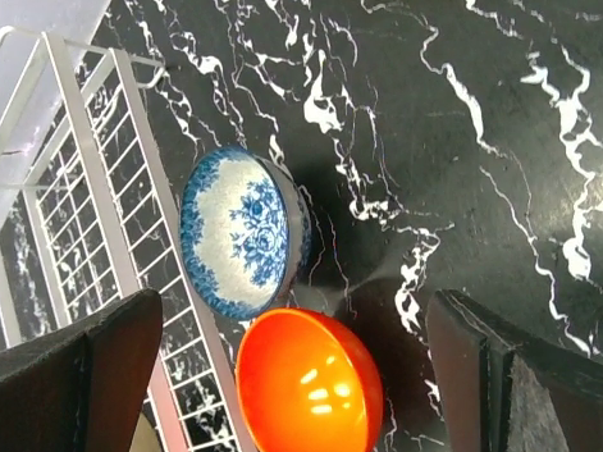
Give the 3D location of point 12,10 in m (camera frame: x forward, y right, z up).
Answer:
(0.539, -0.301, 0.224)

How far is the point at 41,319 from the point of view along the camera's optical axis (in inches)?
29.74

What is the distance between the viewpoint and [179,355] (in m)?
0.502

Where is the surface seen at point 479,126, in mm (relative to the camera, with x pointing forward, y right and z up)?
(276, 99, 55)

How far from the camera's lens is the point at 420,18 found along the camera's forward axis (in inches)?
11.74

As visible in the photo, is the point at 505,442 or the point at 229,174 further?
the point at 229,174

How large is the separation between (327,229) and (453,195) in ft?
0.329

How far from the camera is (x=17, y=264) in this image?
2.675 ft

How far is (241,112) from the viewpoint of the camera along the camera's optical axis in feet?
1.363

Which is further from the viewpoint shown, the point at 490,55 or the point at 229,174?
the point at 229,174

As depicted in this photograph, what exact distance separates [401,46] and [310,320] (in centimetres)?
17.5

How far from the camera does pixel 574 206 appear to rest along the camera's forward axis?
24.4cm

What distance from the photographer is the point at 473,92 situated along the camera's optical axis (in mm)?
278

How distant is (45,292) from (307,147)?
552 mm

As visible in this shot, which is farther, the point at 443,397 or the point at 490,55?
the point at 490,55

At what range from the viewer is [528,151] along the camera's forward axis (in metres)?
0.259

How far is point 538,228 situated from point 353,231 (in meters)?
0.122

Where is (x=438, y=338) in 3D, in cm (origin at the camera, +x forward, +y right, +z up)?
(13.8, 3.8, -3.1)

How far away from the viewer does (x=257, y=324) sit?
0.331 m

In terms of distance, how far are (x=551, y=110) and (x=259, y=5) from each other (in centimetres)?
24.2

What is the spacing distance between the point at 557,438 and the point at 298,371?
289mm

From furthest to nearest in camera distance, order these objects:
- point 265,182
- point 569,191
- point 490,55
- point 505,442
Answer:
1. point 265,182
2. point 490,55
3. point 569,191
4. point 505,442

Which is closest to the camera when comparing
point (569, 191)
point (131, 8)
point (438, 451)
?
point (569, 191)
